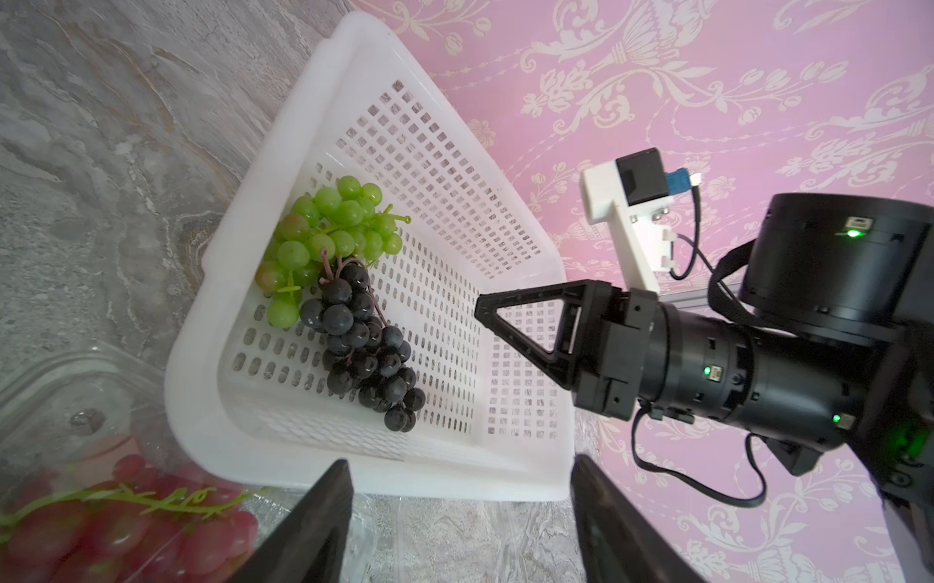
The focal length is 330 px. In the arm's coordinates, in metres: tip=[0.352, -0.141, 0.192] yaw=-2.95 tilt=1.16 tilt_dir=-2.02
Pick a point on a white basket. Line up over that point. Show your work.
White basket: pixel (368, 120)
Spot straight below the gripper: (218, 445)
Offset right in the image ≈ 0.033 m
Offset up in the image ≈ 0.224 m
Image right, in the arm's axes = (cos(yaw), sin(yaw)) = (cos(-2.95), sin(-2.95)) = (-0.982, -0.190)
Image up, in the arm's axes = (-sin(yaw), cos(yaw)) = (0.190, -0.982)
Move = offset right * image right + offset up * image up = 0.033 * (-0.982, -0.190) + 0.224 * (0.190, -0.982) = (0.010, -0.226) m
New position = tip + move = (0.352, -0.141) + (0.010, -0.226) = (0.362, -0.367) m
Distance to move = sqrt(0.010^2 + (-0.226)^2) = 0.226 m
Lined up already (within 0.02 m)? 0.226 >= 0.02, so no
